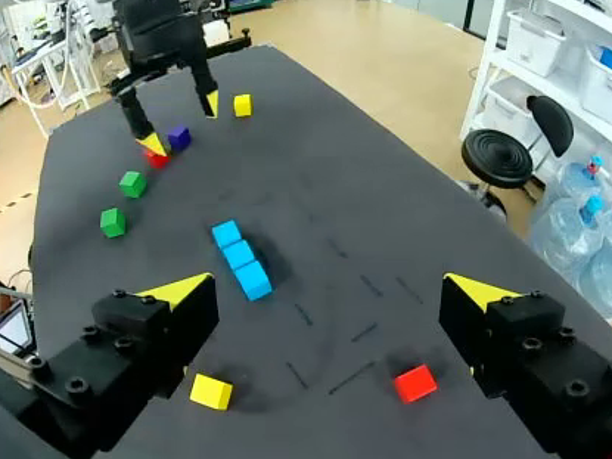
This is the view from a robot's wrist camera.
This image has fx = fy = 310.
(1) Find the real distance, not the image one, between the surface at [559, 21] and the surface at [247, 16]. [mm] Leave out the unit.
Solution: 3214
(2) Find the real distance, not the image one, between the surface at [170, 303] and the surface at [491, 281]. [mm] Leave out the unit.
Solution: 377
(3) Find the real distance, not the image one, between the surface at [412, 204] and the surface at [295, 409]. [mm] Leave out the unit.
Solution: 310
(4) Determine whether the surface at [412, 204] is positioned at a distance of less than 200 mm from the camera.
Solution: no
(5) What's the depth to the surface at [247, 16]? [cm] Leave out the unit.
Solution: 296
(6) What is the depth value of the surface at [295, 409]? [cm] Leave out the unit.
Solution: 28
